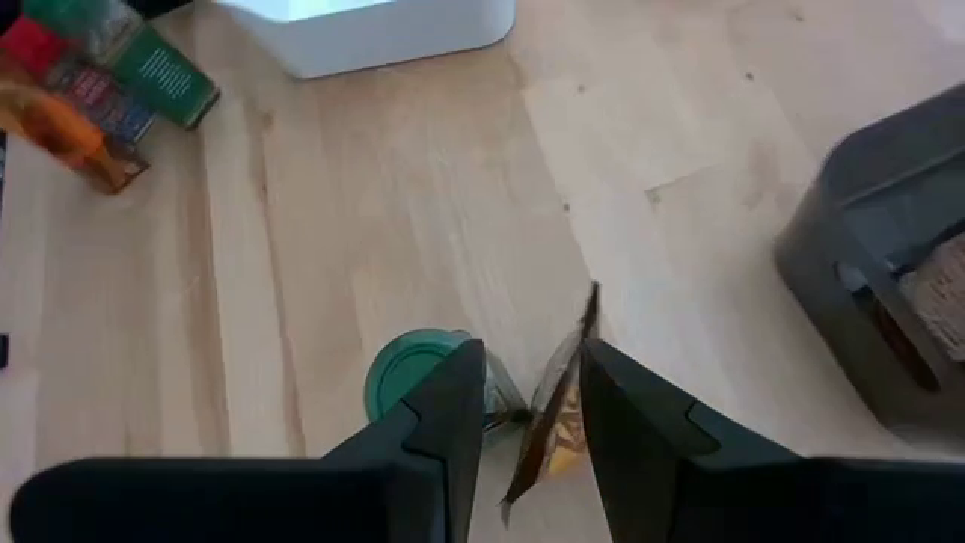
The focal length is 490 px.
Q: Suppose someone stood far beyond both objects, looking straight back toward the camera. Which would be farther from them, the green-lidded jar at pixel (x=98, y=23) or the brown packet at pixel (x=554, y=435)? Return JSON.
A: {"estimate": "the brown packet"}
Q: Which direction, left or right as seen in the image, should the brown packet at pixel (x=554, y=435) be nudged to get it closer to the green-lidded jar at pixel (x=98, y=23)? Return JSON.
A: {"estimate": "left"}
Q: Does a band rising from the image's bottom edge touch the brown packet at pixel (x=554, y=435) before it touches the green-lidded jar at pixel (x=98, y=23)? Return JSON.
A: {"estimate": "yes"}
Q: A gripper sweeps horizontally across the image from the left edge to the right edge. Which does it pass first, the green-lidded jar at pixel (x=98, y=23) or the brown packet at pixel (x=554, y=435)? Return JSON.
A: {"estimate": "the green-lidded jar"}
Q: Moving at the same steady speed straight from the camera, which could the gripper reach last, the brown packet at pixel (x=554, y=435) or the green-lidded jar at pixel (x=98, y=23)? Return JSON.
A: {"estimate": "the green-lidded jar"}
